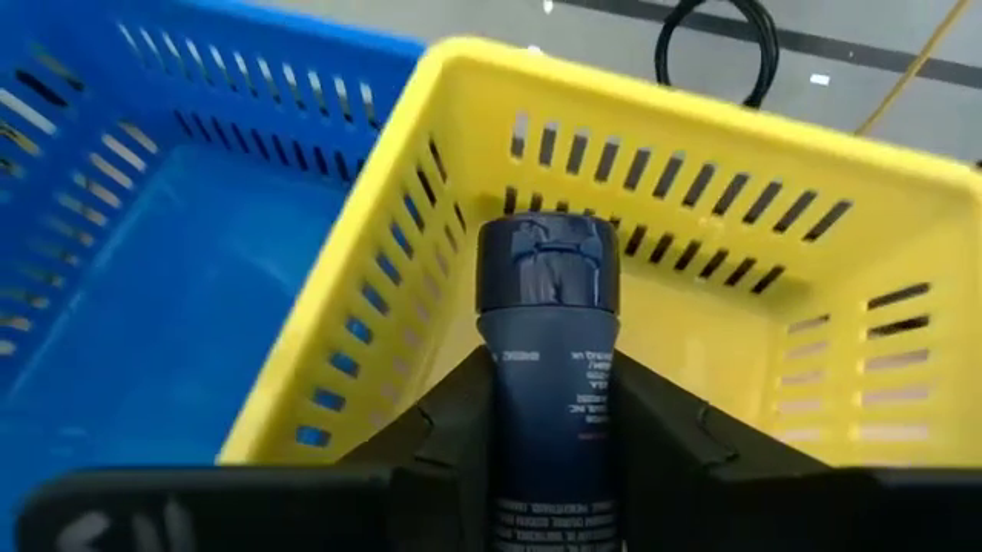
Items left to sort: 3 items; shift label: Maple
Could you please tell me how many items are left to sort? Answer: 3 items
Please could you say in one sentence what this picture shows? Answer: The picture shows a gripper holding a dark container over a bright yellow basket, with a blue one beside it.
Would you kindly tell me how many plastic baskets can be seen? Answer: Two baskets
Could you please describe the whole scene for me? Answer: A dark bottle with pale printed text is held between the black jaws of a gripper, above a yellow plastic basket with slotted sides. A blue slotted basket sits to the left. Behind them is a shiny grey floor with a dark stripe and a coiled black cable.
